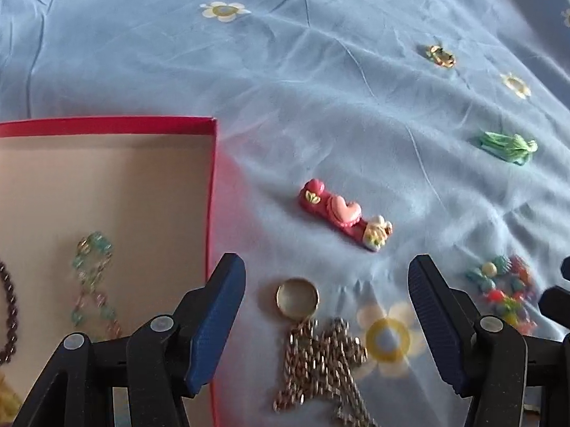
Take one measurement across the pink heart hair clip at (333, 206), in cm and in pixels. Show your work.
Real size ≈ 5.9 cm
Endpoints: (302, 187), (386, 240)
Apparent size = √((386 − 302)² + (240 − 187)²) = 99 px
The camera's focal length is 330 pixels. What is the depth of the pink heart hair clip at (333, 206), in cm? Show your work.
Depth = focal length × real size ÷ apparent size = 330 × 5.9 ÷ 99 = 19.7 cm
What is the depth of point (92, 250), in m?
0.14
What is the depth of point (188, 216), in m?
0.17
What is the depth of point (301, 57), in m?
0.26
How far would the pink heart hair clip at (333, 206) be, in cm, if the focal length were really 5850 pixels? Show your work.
Depth = focal length × real size ÷ apparent size = 5850 × 5.9 ÷ 99 = 348.6 cm
